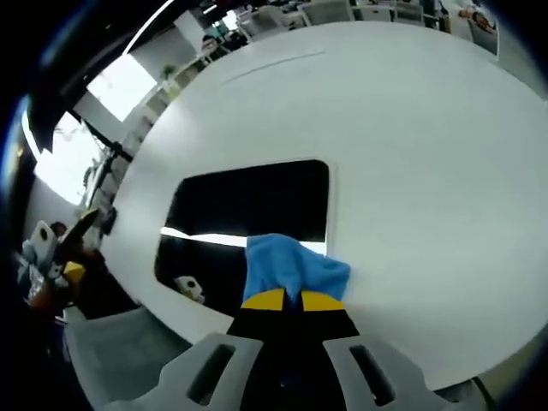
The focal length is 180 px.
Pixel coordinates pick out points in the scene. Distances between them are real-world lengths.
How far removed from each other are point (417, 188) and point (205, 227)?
224mm

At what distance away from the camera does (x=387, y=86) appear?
19.4cm

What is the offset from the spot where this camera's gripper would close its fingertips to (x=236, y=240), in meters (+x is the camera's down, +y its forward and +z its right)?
(-0.025, 0.043, -0.056)

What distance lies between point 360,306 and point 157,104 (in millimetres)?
5490

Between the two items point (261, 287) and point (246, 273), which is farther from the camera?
point (246, 273)

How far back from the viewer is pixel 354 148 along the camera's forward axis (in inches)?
6.69

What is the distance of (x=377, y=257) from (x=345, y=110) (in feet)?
0.590

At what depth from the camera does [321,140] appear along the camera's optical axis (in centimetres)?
19.0

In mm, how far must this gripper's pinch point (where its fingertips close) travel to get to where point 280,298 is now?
36

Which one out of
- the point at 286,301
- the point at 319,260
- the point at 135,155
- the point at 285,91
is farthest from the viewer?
the point at 135,155

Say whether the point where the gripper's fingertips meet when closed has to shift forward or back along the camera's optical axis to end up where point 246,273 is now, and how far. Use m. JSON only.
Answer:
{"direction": "forward", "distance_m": 0.025}

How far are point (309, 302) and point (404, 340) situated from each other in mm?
91

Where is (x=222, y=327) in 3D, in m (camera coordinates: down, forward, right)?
(0.115, 0.140, -0.059)

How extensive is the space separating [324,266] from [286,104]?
0.782 feet

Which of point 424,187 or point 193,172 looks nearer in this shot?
point 424,187

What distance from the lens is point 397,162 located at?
0.480 feet

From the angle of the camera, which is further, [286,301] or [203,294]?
[203,294]

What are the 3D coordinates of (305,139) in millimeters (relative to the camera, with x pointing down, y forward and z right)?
(-80, 199, 26)

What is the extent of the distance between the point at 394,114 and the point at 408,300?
0.204 metres

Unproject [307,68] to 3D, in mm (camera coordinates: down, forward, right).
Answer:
(-290, 288, 51)

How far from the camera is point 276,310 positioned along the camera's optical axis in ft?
0.267

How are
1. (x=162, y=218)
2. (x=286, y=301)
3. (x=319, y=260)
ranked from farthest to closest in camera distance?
(x=162, y=218)
(x=319, y=260)
(x=286, y=301)

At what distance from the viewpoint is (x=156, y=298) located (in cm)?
18.8

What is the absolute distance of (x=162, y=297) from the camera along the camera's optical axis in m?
0.184

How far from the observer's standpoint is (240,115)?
0.282 metres

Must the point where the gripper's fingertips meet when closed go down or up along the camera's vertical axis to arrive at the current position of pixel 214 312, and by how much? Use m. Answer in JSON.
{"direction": "down", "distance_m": 0.047}

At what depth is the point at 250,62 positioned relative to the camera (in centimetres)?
45.8
